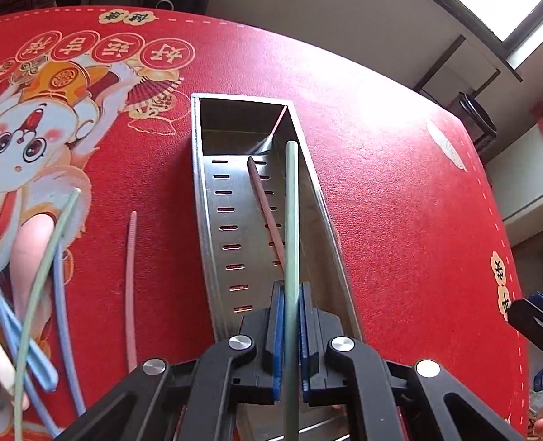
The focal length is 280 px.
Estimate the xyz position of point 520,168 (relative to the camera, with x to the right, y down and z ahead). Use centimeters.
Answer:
(147.1, -30.6, 113.7)

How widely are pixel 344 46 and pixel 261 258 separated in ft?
3.865

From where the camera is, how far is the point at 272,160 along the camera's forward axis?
0.259 meters

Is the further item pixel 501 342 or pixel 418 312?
pixel 501 342

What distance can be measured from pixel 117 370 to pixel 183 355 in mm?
49

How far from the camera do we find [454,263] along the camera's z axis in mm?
287

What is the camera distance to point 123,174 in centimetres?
20.5

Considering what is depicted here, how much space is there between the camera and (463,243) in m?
0.311

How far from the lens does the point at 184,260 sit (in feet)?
0.635

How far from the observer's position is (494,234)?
356 millimetres

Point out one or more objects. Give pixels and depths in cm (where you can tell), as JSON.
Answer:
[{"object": "green chopstick", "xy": [290, 233], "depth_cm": 12.3}, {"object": "steel tray", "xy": [208, 206]}]

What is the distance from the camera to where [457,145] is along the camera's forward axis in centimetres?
43.3

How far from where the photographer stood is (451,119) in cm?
48.3

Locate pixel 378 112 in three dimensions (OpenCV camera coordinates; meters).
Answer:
(0.156, -0.160, 0.370)

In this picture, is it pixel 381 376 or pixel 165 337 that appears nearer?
pixel 381 376

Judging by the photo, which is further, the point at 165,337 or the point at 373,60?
the point at 373,60

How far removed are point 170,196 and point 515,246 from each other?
2264 mm

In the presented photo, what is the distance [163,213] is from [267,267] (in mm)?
90
